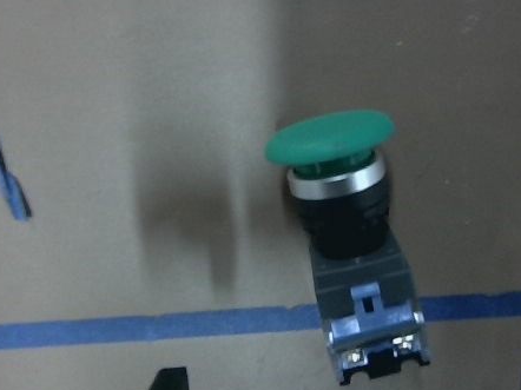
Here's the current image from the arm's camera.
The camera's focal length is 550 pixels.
- Range to the green button at x=330, y=144? No need to be exact.
- approximately 148 millimeters
- Estimate the left/right move needed to align the gripper with the green button at x=330, y=144. No need to be exact.
- 6 millimeters to the left
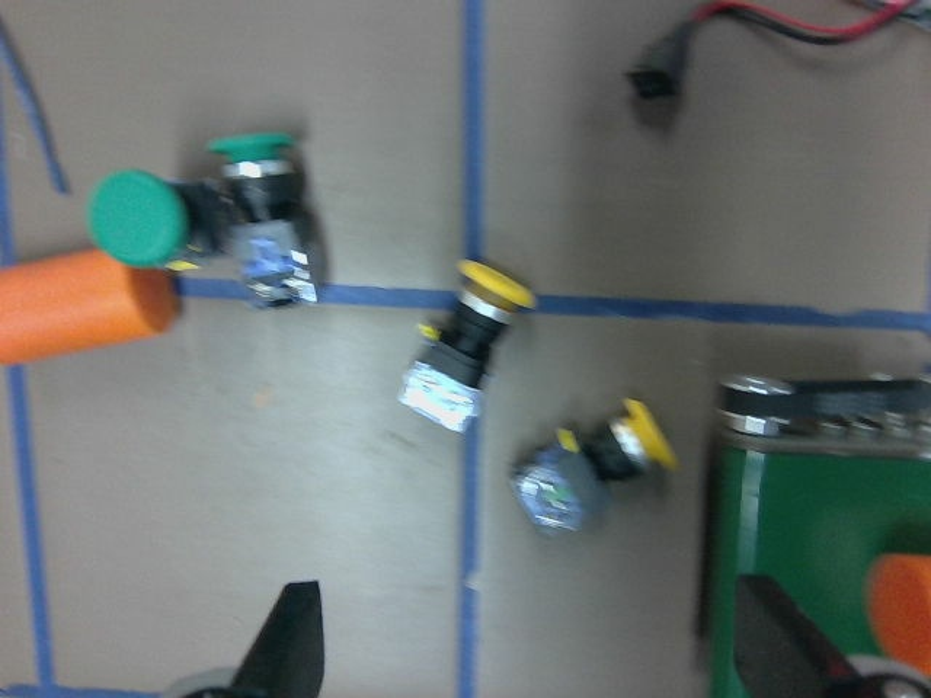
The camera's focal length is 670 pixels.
- Range to the marked orange cylinder at x=899, y=578? No need to be exact.
- approximately 287 millimeters
- Estimate the left/right move needed to align the gripper with the plain orange cylinder at x=79, y=301. No need to be exact.
- 191 millimeters to the left
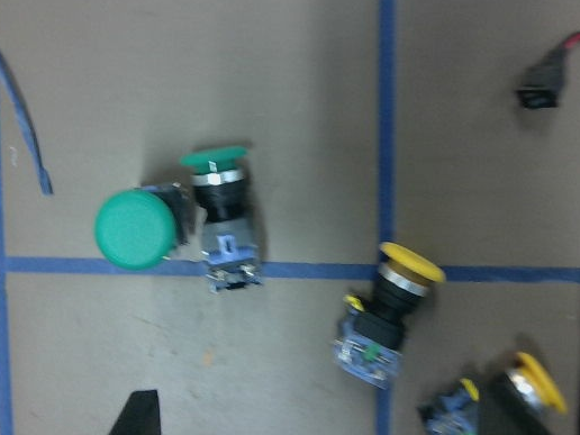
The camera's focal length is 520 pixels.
- Range to the green cap at x=134, y=221? No need to be exact.
- approximately 246 millimeters
- Estimate the left/right move needed to align the gripper with the green cap at x=134, y=221. No need to be exact.
- 79 millimeters to the left
